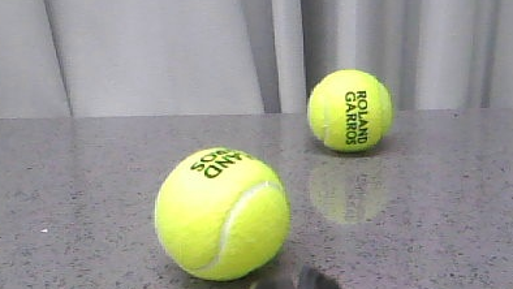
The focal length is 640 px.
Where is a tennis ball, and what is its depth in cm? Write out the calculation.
Position in the image: (221, 208)
Edges: (175, 261), (269, 167)
Size in pixels = sqrt((269 - 175)^2 + (261 - 167)^2) = 133 px
Physical size: about 6.6 cm
Depth = focal length * physical size / size in pixels = 640 * 6.6 / 133 = 31.8 cm
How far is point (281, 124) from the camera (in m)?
0.622
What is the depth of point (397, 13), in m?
0.650
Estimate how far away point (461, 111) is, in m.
0.648
